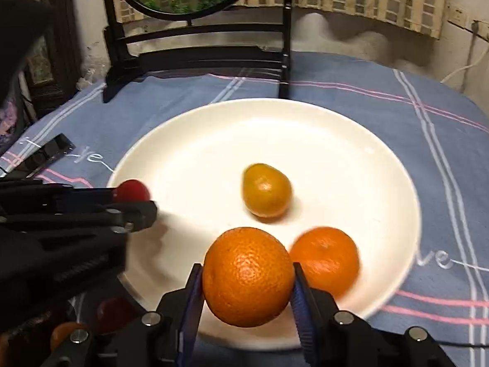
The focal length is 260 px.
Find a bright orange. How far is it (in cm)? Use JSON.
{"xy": [248, 276], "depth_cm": 8.9}
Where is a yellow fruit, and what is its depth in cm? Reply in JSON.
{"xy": [267, 187], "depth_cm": 17.9}
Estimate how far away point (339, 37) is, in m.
0.792
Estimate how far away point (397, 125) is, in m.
0.281
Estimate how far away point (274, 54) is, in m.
0.368
